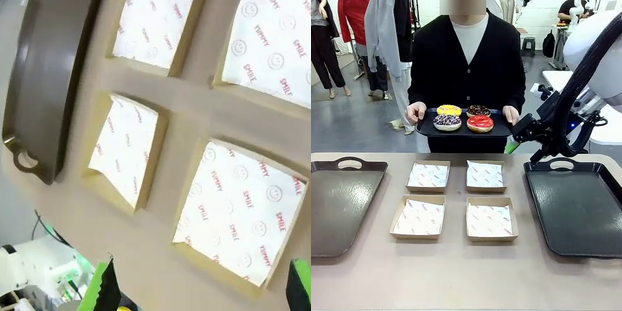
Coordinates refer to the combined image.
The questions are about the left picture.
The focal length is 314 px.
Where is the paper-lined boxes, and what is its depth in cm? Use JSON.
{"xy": [242, 214], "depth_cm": 34.9}
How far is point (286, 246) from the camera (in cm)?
32.3
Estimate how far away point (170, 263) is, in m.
0.42
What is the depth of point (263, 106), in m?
0.32
